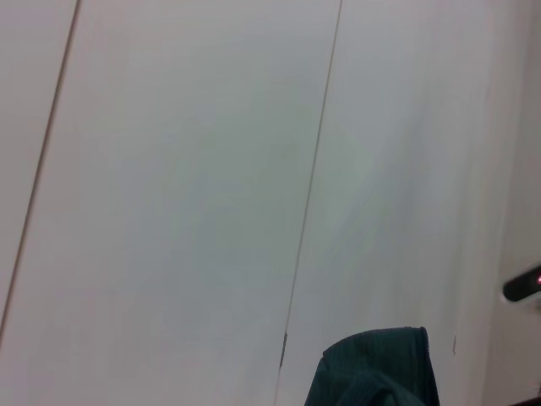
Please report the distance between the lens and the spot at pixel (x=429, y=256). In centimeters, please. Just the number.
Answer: 108.5
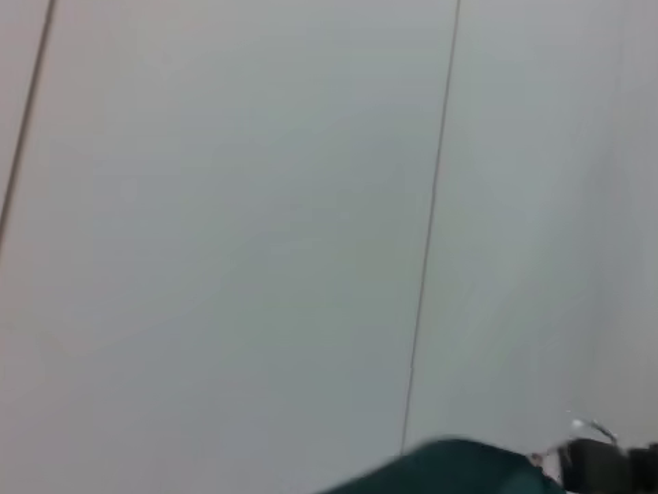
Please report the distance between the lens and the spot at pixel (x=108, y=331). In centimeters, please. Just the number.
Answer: 49.5
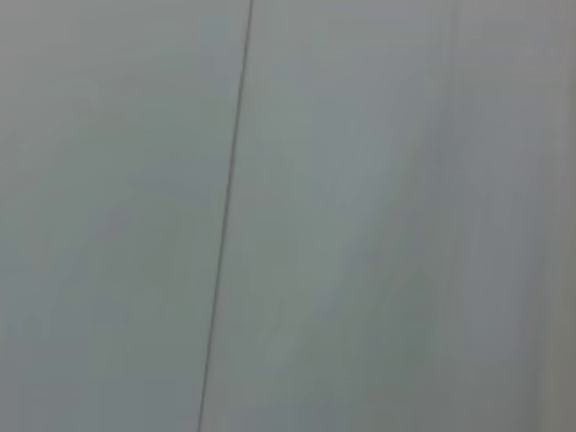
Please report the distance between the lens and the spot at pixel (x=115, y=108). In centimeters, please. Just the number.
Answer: 62.4
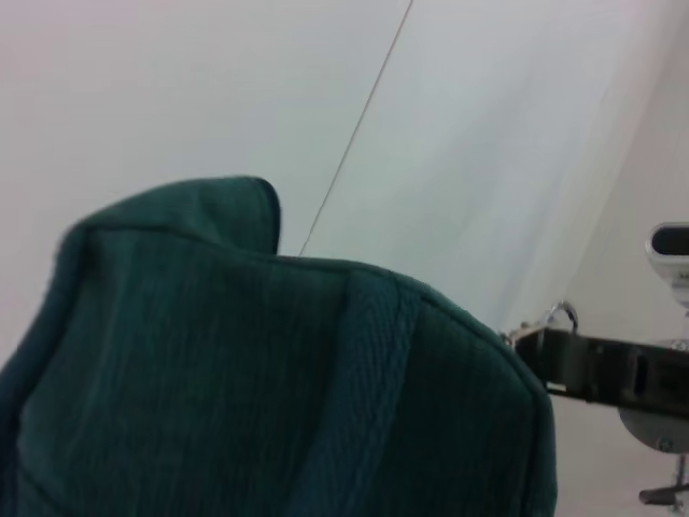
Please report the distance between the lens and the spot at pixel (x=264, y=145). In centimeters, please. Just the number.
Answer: 55.5
